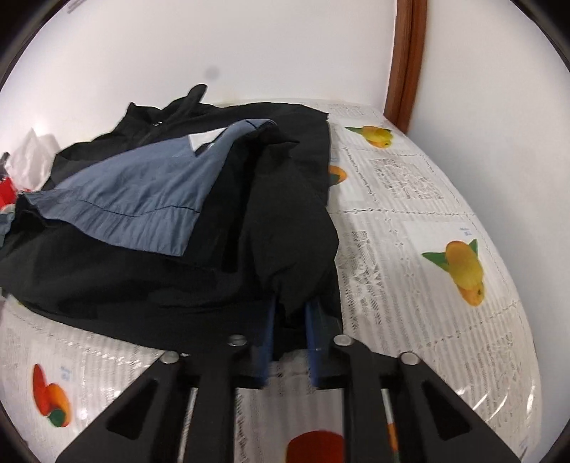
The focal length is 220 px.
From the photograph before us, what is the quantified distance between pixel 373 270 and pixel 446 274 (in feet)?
0.220

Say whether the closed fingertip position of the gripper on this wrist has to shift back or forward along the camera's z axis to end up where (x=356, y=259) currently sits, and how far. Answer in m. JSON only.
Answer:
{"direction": "forward", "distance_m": 0.024}

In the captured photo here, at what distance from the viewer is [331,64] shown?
14.27 inches

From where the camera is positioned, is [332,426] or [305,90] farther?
[305,90]

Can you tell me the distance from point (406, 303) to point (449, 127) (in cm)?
38.1

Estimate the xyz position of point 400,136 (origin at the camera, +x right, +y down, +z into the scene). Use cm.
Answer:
(19.3, -18.1, 31.8)

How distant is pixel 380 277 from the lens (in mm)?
143

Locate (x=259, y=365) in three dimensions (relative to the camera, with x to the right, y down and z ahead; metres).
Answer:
(-0.010, 0.042, 0.065)

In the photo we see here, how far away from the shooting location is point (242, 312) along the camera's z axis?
0.381 ft

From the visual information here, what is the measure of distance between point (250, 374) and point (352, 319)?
0.266 ft

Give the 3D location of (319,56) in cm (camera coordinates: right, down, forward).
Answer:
(6.5, -39.6, 34.8)

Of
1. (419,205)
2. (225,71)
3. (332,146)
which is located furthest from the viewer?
(225,71)

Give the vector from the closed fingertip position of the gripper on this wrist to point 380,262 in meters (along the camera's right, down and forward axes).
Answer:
(0.065, -0.021, 0.022)

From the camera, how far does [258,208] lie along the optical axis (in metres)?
0.125

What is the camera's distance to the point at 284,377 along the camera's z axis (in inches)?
3.98

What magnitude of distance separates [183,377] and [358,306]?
0.352 ft

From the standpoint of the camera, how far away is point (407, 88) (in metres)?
0.355

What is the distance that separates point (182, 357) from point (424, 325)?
0.459ft

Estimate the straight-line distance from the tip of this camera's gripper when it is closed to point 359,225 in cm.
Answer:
8.7

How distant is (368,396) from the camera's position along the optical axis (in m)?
0.048

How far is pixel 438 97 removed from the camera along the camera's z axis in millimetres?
295

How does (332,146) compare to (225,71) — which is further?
(225,71)

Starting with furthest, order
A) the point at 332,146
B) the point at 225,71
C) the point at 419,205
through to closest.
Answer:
1. the point at 225,71
2. the point at 332,146
3. the point at 419,205

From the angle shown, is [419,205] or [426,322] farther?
[419,205]

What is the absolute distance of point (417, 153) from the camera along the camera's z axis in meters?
0.278

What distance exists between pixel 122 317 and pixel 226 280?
79 mm

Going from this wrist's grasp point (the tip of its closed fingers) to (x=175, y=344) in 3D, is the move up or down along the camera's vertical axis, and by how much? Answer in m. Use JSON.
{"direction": "down", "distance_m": 0.021}
